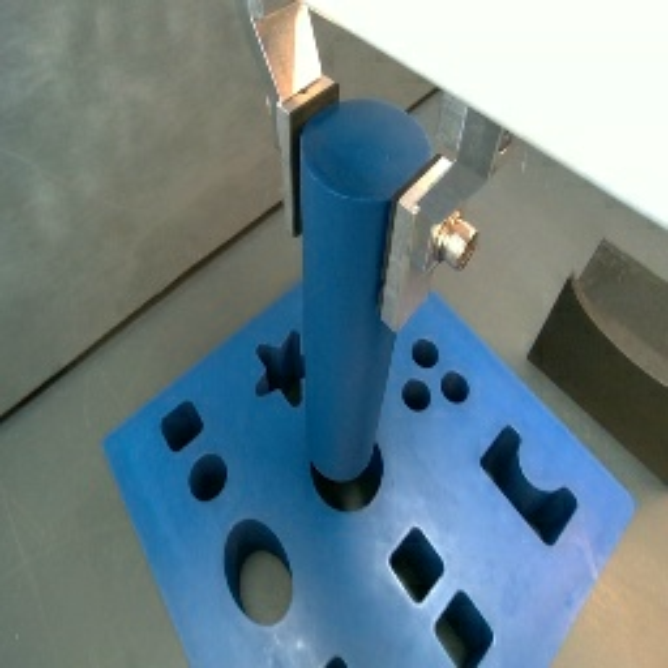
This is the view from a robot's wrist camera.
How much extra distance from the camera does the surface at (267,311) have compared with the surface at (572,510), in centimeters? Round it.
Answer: Estimated 6 centimetres.
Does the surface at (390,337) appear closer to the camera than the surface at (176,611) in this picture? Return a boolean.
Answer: True
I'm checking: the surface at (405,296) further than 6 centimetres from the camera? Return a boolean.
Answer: True
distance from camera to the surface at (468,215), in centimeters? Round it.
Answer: Estimated at 42 centimetres.
